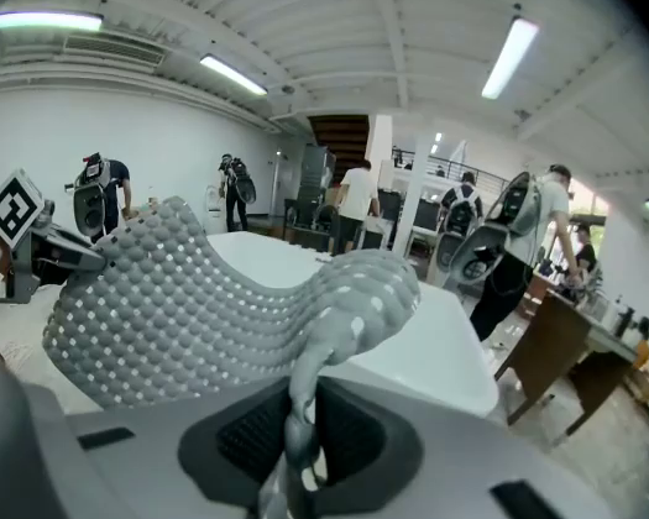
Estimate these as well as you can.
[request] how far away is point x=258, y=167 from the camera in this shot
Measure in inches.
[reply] 158.4 inches
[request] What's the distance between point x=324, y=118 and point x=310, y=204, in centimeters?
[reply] 183.9 centimeters
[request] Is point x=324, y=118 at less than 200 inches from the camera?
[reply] Yes
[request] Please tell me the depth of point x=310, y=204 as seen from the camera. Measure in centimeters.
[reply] 307.2 centimeters
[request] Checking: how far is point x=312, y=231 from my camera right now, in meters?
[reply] 3.204 meters
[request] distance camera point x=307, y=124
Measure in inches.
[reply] 137.2 inches
